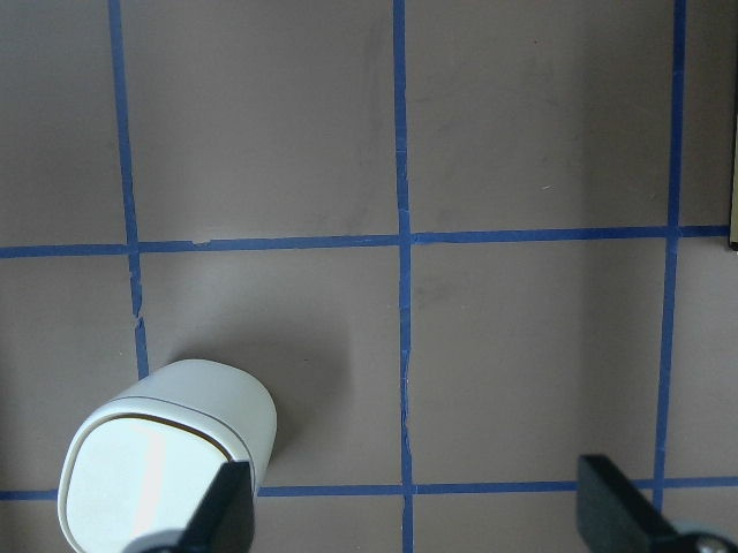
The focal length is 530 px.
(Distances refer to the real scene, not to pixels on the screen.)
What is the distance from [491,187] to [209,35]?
0.893ft

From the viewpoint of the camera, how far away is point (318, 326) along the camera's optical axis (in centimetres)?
48.4

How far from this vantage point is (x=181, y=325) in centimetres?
48.6

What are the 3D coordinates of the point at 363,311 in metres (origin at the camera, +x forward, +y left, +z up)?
(0.481, 0.011, -0.035)

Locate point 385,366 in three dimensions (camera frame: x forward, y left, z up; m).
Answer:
(0.489, -0.009, -0.086)

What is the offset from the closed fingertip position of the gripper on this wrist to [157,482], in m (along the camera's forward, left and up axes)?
(0.204, 0.160, -0.083)

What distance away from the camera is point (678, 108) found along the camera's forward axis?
17.78 inches

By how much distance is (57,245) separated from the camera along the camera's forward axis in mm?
476

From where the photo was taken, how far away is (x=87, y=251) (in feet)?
1.563

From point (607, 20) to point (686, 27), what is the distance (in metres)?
0.067

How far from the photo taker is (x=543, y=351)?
1.589 ft

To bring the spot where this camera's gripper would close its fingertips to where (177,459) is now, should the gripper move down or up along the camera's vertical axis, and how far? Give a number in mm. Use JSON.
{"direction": "down", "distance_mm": 66}

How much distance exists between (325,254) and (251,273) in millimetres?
69

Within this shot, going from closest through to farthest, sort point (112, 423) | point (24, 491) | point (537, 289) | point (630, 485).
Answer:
point (630, 485)
point (112, 423)
point (537, 289)
point (24, 491)

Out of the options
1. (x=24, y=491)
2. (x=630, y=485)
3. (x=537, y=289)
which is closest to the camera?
(x=630, y=485)

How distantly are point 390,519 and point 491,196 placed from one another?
12.52 inches

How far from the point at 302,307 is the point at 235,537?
35.7 cm

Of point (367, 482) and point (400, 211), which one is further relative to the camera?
point (367, 482)

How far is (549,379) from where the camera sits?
488 mm

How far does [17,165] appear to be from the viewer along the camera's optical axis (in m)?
0.464

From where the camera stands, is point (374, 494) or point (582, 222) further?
point (374, 494)

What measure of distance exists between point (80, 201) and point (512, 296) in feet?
1.288

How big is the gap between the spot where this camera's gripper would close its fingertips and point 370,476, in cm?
36.9

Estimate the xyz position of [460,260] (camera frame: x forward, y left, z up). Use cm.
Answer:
(47.3, -7.5, 1.1)

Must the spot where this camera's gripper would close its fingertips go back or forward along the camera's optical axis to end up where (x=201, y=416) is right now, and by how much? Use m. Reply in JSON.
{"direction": "forward", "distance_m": 0.206}

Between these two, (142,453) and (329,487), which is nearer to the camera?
(142,453)

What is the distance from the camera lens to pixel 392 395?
1.615ft
